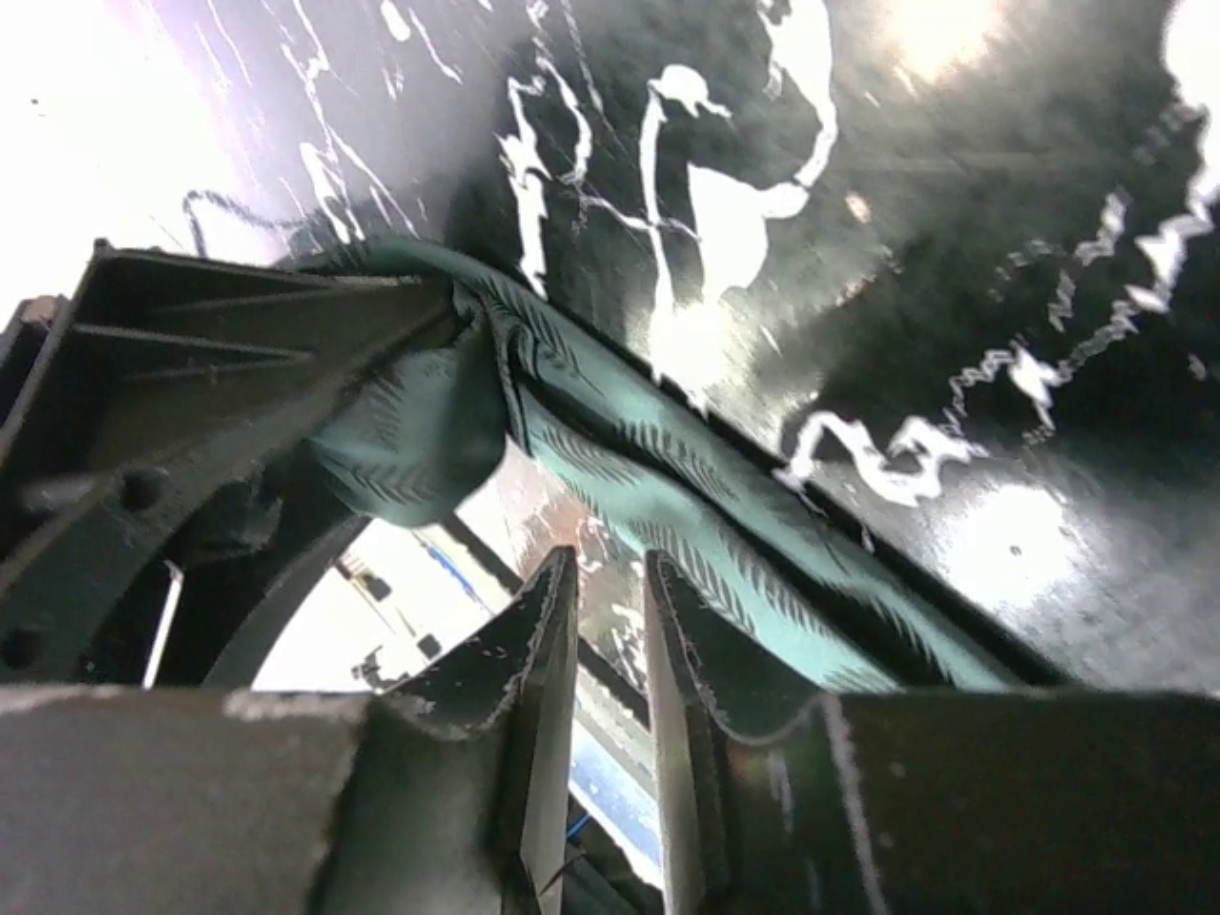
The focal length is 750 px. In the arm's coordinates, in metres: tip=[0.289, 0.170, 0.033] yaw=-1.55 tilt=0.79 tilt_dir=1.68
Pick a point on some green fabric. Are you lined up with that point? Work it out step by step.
Green fabric: pixel (633, 452)
Going straight down, the gripper lands at: (680, 500)
Gap right in the picture: about -0.016 m
Gap up in the picture: about -0.001 m
Picture right, in the arm's axes = (cos(yaw), sin(yaw)) = (cos(-1.55), sin(-1.55)) = (0.021, -1.000)
Picture up, in the arm's axes = (-sin(yaw), cos(yaw)) = (1.000, 0.021)
Move = gap right * picture right + gap up * picture up = -0.016 * (0.021, -1.000) + (-0.001) * (1.000, 0.021) = (-0.001, 0.016) m
New position = tip + move = (0.289, 0.170) + (-0.001, 0.016) = (0.288, 0.186) m
Length of the move = sqrt((-0.001)^2 + 0.016^2) = 0.016 m
Lined up (within 0.02 m)? 0.016 < 0.02, so yes
